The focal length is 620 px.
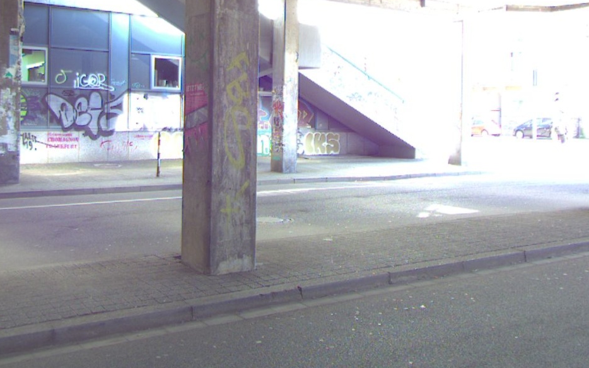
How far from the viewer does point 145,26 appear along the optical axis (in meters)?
17.1

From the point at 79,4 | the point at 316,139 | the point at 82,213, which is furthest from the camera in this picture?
the point at 316,139

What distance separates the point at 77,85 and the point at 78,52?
2.82 ft

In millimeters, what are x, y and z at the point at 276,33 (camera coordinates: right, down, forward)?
(-470, -3731, 15773)

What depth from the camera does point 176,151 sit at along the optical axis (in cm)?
555

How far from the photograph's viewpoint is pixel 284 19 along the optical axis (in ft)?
51.6

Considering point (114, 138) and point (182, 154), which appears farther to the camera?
point (114, 138)

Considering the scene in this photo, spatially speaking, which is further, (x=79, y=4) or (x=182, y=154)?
(x=79, y=4)

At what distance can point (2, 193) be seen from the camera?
34.4 ft

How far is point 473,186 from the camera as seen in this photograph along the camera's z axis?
1337cm

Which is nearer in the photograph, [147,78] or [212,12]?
[212,12]

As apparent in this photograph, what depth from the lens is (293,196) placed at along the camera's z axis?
11134 millimetres

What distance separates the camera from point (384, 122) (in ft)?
68.8

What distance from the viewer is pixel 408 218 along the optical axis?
8.36m

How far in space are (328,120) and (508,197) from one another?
10.8m

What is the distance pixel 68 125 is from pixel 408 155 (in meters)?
10.9

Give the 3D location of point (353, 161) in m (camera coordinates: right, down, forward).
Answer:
(1.64, -0.63, 18.21)

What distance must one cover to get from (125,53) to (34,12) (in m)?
2.70

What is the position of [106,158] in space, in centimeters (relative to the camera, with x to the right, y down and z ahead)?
(-509, -64, 1639)

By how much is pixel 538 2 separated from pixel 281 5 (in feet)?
29.7

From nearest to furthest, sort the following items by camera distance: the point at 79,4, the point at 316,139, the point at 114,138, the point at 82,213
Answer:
1. the point at 82,213
2. the point at 79,4
3. the point at 114,138
4. the point at 316,139

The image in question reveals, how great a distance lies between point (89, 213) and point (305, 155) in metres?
11.1

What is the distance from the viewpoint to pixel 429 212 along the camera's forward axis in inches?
374
